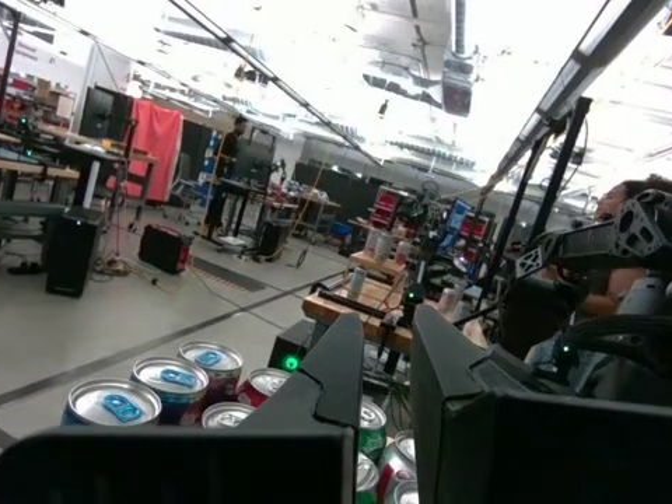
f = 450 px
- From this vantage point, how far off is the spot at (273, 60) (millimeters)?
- ~5438 millimeters.
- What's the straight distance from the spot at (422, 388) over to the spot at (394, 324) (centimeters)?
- ~174.6 centimeters.
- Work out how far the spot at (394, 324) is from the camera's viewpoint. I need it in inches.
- ~70.9 inches.
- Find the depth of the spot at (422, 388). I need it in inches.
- ~3.4 inches.
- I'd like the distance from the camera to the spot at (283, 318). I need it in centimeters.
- ~418.6 centimeters.
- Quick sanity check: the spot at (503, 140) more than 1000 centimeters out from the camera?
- Nope.
